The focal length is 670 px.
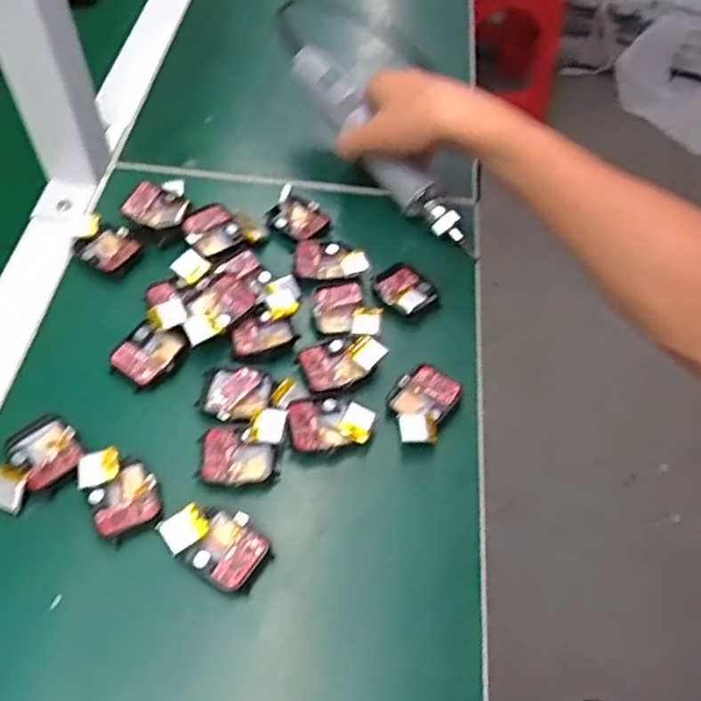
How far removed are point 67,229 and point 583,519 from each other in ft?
3.070

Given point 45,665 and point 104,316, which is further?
point 104,316

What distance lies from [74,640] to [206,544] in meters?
0.078

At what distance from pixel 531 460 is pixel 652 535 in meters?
0.269

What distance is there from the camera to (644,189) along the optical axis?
0.409m

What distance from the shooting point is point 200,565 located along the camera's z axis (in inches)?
13.96

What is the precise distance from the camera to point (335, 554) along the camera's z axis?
0.379 meters

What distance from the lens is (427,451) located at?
1.346ft

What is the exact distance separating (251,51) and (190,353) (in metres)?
0.436

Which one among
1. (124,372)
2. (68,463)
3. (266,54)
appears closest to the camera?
(68,463)

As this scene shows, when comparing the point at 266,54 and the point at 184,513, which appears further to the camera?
the point at 266,54

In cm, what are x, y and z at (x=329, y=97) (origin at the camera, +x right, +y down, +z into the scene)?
(-1.7, -20.9, 55.2)

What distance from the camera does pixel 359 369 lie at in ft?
1.410

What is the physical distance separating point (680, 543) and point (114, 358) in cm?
104.5

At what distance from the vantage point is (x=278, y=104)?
0.751m

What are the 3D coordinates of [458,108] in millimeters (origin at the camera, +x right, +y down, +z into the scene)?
(72, -160, 442)

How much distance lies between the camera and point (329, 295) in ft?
1.519

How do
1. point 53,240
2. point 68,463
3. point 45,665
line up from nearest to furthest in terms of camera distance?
point 45,665
point 68,463
point 53,240

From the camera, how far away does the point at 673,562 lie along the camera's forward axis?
3.669 ft

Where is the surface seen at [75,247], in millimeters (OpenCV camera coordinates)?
(-199, -74, 482)

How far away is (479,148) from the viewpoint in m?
0.445

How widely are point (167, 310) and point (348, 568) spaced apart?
0.199 m

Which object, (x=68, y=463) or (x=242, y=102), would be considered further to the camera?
(x=242, y=102)
